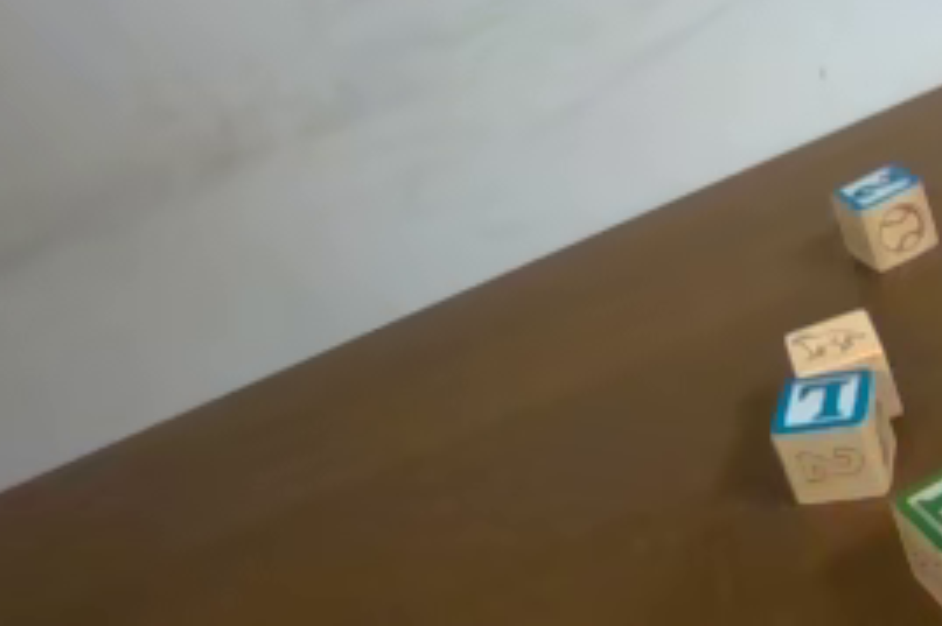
Q1. Along the viewing direction, how far away is the tan cube at (880, 211) in cm?
A1. 47.2

Q2. Does a 2.2 centimetres opening suffice to grasp the tan cube at (880, 211) across its width? (yes/no)
A2. No.

